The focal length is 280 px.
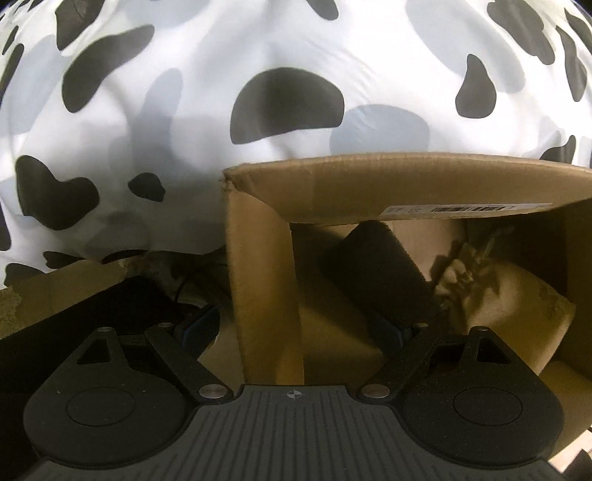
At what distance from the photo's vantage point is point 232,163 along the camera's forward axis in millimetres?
116

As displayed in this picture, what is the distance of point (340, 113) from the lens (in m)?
0.107

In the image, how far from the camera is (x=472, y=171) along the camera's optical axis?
7.8 centimetres

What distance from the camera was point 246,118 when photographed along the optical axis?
10.5 cm

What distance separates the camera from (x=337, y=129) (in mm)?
111

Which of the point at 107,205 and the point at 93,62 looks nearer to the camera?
the point at 93,62

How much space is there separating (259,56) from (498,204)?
0.139m

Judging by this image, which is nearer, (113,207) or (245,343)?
(245,343)

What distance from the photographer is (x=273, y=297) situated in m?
0.105

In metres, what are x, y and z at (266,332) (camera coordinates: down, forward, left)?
(0.030, 0.094, 0.009)

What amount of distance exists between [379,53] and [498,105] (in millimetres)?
76

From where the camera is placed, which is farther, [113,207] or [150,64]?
[113,207]

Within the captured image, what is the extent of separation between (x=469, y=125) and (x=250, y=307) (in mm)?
133

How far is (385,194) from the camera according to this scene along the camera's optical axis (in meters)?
0.102

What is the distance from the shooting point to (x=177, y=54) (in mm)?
93

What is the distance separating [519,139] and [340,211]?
0.401 ft

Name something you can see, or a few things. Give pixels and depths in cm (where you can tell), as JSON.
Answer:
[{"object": "black roll", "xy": [377, 273]}, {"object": "pouch", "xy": [510, 296], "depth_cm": 17.0}, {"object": "box wall", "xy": [258, 281], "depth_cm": 9.1}]

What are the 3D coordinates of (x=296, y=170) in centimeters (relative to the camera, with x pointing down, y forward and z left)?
(-2.2, 7.8, -0.1)
